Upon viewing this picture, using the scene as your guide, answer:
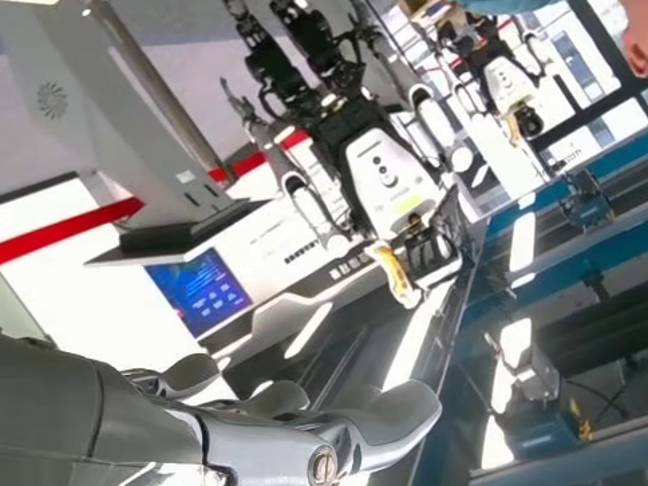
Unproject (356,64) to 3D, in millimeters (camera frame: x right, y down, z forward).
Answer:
(119, -663, 2174)

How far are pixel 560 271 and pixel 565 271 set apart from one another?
3.4 centimetres

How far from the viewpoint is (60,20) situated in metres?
1.42

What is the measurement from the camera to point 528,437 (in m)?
2.14

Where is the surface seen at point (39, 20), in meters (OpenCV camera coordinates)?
(-0.692, -0.542, 1.356)

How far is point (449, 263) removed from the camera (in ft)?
7.27

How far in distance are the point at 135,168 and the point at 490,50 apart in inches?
132.93

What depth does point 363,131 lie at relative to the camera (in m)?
2.14

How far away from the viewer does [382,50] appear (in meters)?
2.20

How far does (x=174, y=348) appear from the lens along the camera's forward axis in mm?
3699

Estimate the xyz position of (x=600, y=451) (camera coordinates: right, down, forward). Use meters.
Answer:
(1.038, 0.789, 2.230)

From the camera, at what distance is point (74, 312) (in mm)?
3225

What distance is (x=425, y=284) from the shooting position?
2226 mm

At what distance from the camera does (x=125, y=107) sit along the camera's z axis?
143.4 centimetres
